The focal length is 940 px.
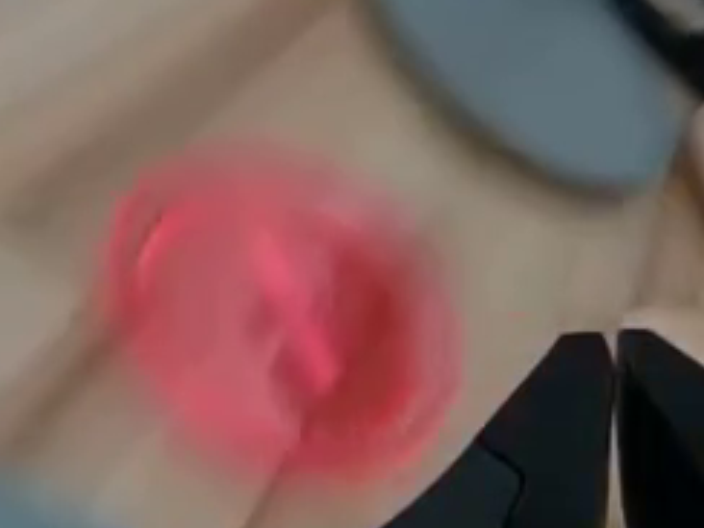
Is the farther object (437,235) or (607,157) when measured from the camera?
(607,157)

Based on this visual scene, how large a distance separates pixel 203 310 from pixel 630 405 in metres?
0.316

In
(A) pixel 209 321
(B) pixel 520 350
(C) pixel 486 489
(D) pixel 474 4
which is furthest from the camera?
(D) pixel 474 4

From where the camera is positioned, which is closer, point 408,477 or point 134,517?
point 134,517

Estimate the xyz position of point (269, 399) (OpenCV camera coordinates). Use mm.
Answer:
(-30, 53, 386)

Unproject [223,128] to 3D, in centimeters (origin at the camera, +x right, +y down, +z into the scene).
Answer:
(-5.8, -6.4, 45.8)

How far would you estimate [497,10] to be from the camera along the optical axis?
651 mm

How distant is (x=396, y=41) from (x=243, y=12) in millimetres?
98

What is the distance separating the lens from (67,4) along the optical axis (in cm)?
45.1

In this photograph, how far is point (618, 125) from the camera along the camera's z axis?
65.1 cm

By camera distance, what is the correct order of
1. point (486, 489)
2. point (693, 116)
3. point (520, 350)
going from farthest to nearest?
point (693, 116), point (520, 350), point (486, 489)

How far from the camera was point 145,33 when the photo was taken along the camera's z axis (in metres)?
0.466

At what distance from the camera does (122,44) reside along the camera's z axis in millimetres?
453

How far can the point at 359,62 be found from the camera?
0.545 m

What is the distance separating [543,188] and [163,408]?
11.72 inches

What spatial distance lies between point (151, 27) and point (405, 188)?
147 millimetres

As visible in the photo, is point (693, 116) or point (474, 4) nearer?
point (474, 4)

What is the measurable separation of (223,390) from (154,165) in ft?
0.352

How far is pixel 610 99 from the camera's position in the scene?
0.666 meters

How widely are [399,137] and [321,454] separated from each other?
20.6 centimetres

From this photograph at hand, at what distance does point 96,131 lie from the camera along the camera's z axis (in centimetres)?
41.8

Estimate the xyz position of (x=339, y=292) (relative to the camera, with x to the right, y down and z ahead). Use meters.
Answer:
(-0.004, 0.013, 0.437)

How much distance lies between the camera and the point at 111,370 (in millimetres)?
361
